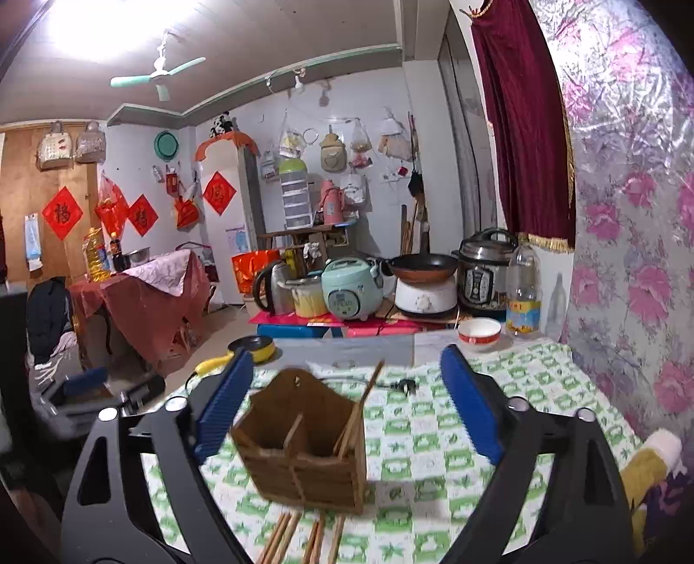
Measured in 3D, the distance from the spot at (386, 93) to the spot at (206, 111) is 191 centimeters.
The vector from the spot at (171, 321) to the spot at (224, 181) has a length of 141 centimeters.
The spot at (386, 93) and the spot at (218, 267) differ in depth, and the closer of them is the spot at (386, 93).
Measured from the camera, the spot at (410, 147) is 212 centimeters away.
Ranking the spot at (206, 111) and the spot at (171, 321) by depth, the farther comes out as the spot at (206, 111).
